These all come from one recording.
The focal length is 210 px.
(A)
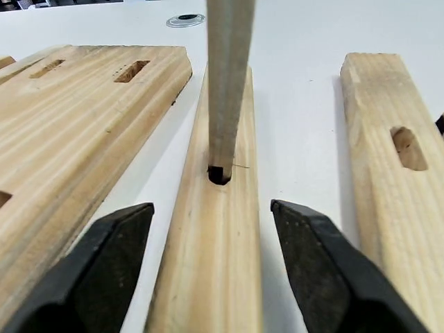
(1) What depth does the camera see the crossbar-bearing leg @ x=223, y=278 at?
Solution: 8.0cm
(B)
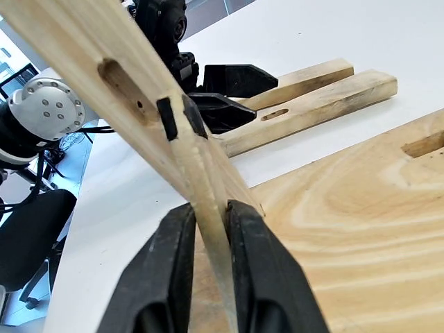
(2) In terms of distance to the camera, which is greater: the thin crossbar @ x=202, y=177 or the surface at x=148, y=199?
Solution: The surface at x=148, y=199
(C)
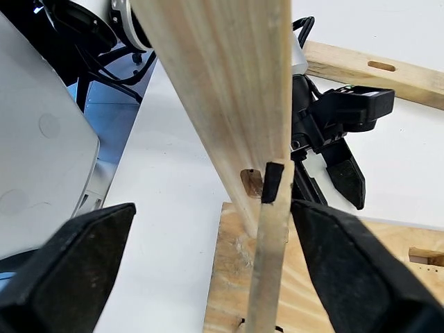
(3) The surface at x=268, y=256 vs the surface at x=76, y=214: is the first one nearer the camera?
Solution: Yes
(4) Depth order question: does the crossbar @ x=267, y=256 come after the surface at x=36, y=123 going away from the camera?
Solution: No
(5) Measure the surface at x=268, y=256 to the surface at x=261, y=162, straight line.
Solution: 4.9cm
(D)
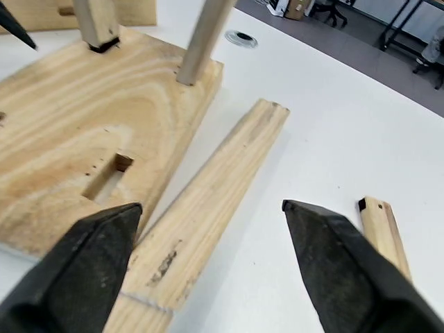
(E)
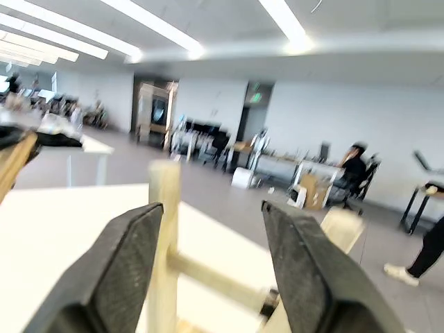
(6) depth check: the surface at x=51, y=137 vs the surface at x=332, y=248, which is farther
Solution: The surface at x=51, y=137
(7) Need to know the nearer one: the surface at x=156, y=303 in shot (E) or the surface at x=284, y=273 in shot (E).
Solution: The surface at x=284, y=273 in shot (E)
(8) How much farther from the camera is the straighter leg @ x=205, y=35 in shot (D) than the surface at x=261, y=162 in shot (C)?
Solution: 5.5cm
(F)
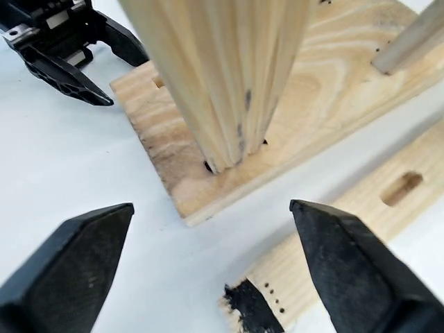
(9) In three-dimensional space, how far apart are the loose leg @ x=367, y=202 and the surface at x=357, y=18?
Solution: 14.5cm
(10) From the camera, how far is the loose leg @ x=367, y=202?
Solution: 13.2cm
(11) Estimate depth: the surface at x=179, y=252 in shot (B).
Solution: 6.5cm
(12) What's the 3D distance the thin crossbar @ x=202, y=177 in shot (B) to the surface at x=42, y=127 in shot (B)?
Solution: 24.0cm
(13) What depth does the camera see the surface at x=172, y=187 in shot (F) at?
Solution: 13.0cm
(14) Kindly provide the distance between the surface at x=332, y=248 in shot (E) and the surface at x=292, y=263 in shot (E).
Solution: 1.4cm
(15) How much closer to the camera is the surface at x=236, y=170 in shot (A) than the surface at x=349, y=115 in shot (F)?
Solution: 3.0cm
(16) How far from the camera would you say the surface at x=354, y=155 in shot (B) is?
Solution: 15.6cm
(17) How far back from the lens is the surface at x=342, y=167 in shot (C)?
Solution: 22.3cm
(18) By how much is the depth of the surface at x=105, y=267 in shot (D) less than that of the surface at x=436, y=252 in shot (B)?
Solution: 4.1cm
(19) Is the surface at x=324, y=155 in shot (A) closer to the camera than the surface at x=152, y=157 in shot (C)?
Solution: Yes
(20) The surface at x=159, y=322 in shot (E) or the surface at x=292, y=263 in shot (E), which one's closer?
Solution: The surface at x=292, y=263 in shot (E)
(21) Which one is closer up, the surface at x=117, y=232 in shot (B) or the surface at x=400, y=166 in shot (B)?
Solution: The surface at x=400, y=166 in shot (B)
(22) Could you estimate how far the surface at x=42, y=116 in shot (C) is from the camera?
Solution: 17.6cm
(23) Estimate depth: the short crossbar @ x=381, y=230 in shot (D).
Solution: 17.4cm
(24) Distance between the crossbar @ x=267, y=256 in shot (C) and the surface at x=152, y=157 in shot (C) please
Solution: 23.6cm
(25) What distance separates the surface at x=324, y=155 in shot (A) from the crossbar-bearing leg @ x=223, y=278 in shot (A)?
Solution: 10.5cm
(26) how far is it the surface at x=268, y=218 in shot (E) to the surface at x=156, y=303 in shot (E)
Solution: 15.7cm
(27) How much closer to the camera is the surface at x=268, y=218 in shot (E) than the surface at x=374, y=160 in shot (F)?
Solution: 5.8cm
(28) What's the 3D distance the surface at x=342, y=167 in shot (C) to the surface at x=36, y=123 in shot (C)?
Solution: 28.6cm
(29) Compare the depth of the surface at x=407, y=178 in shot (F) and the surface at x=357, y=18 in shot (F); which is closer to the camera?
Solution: The surface at x=407, y=178 in shot (F)
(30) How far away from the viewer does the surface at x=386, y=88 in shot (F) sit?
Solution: 14.2cm
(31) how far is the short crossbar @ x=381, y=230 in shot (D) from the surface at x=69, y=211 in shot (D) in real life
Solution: 22.6cm
